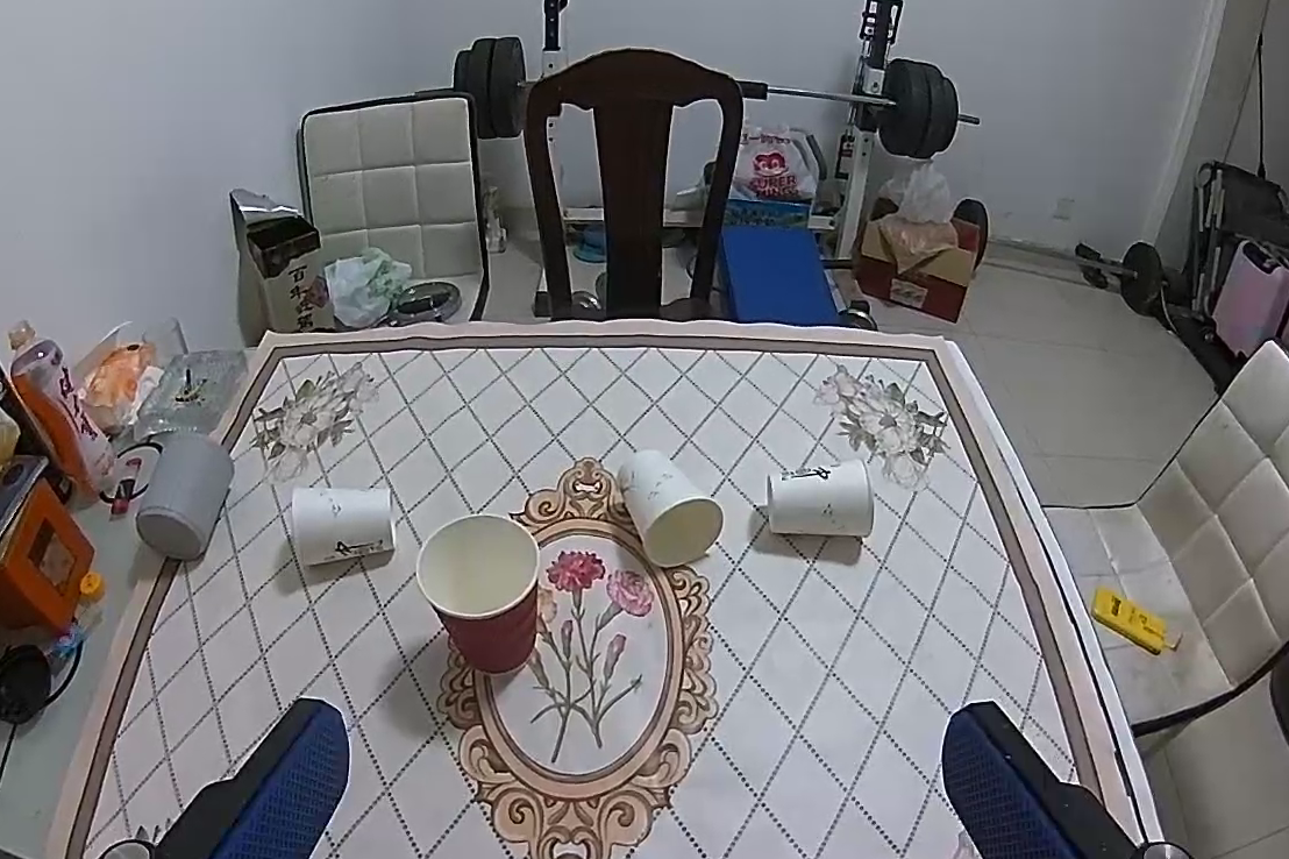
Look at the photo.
Is it accurate to tell a viewer of this photo that the white paper cup @ (678, 522) sits on the left side of the red paper cup @ (477, 569)?
A: yes B: no
B
After a 90-degree counterclockwise rotation of the image, is the red paper cup @ (477, 569) positioned below or above the white paper cup @ (678, 522)?
A: above B: below
B
